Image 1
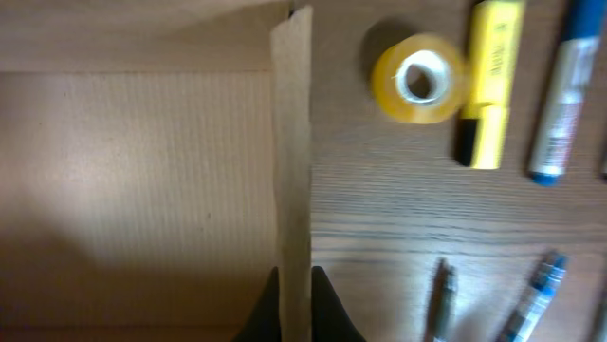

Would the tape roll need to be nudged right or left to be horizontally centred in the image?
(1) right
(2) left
(2)
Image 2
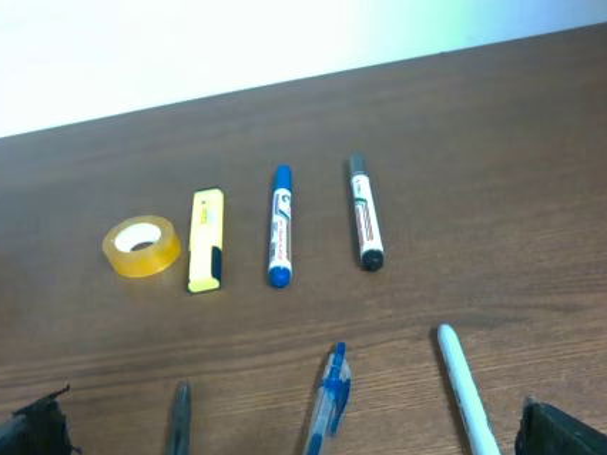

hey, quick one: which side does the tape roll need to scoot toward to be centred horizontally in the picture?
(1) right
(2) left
(1)
